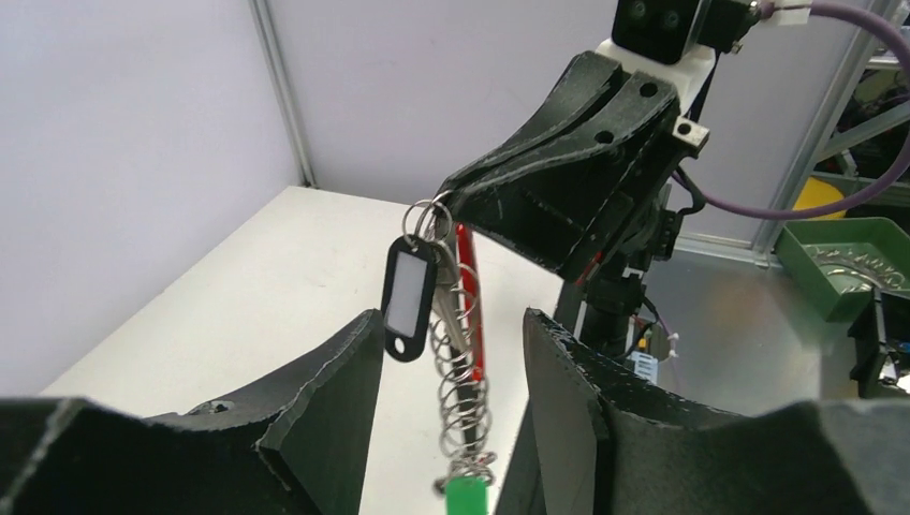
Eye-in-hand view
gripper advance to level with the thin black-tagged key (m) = 0.02
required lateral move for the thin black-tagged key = left
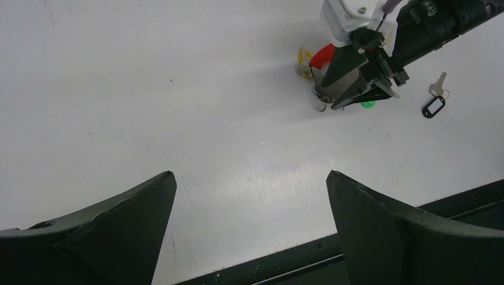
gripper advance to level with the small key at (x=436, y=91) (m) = 0.27
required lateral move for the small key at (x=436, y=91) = right
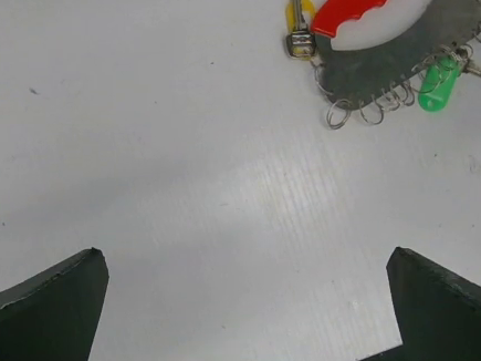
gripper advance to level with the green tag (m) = 0.24
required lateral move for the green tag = right
